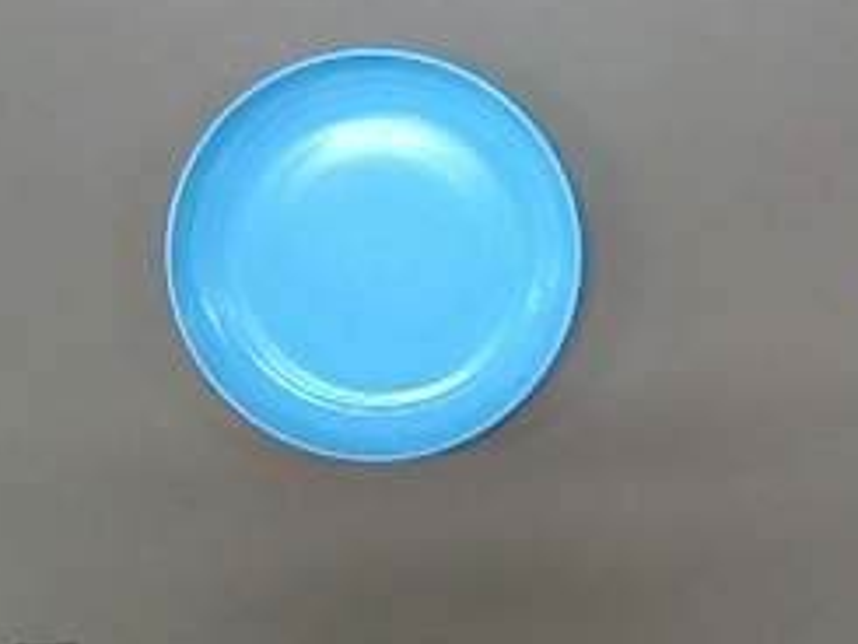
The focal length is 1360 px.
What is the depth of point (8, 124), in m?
0.663
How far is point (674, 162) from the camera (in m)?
0.674
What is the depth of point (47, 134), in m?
0.664
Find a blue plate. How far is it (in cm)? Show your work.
Location: (376, 257)
Edges: (166, 255), (583, 255)
Apparent span = 583 - 166 = 417 px
Real span ≈ 19.9 cm
Distance from the camera = focal length × real span / apparent span = 1360 × 19.9 / 417 = 64.9 cm
